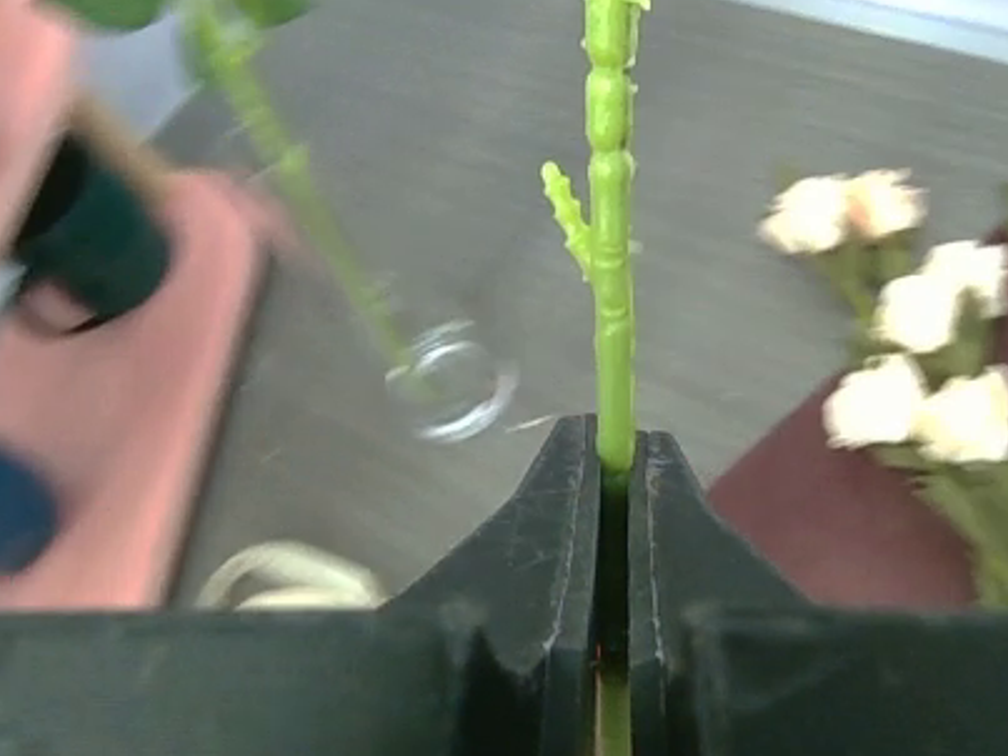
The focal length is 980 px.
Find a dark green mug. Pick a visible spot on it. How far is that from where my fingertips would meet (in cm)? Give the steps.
Where the fingertips would meet: pixel (615, 453), depth ≈ 14.9 cm
Dark green mug: pixel (88, 246), depth ≈ 56.7 cm
Ahead = object depth − fingertip depth = 56.7 − 14.9 = 41.8 cm
Right of the fingertips ≈ -31.5 cm
Down from the fingertips ≈ -6.9 cm
Straight-line distance = √(ahead² + right² + down²) = √(41.8² + (-31.5)² + (-6.9)²) = 52.8 cm
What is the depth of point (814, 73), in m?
0.62
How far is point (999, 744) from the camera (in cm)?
3.1
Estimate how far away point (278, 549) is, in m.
0.53
